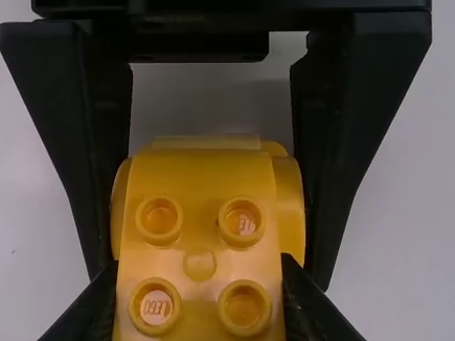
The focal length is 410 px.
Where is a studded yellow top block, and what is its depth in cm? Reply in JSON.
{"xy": [206, 210], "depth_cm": 8.4}
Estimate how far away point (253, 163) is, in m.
0.091
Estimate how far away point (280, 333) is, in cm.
7.4
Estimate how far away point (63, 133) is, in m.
0.096
